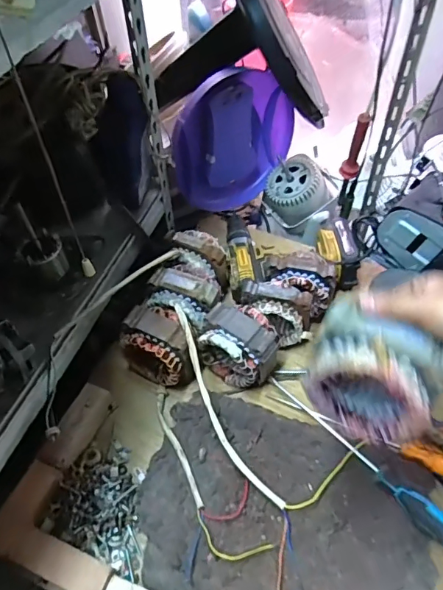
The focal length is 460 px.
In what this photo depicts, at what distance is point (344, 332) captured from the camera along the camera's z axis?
377mm

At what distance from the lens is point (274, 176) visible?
0.91 metres

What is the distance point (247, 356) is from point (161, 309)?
0.470 ft

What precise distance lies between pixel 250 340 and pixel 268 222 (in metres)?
0.48

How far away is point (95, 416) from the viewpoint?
2.116 ft

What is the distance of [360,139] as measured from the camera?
2.167ft

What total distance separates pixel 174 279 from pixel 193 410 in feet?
0.63

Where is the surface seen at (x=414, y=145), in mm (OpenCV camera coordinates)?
(445, -345, 1055)

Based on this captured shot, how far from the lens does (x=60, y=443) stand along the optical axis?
1.976 feet

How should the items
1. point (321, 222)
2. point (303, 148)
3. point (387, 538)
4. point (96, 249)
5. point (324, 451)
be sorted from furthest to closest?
point (303, 148) → point (321, 222) → point (96, 249) → point (324, 451) → point (387, 538)

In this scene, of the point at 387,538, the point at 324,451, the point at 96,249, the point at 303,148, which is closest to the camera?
the point at 387,538

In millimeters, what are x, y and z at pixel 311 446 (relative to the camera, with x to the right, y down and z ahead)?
(120, 202, 611)

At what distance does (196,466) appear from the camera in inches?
23.19

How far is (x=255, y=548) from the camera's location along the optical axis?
533 mm

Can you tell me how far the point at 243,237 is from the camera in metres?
0.81

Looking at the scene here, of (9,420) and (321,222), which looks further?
(321,222)

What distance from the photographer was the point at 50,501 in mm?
571

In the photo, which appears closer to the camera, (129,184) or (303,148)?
(129,184)

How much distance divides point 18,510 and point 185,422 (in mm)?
227

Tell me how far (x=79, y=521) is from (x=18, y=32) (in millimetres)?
528

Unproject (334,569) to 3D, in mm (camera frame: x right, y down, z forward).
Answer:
(129, 312, 521)

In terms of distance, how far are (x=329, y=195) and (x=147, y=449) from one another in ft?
1.99
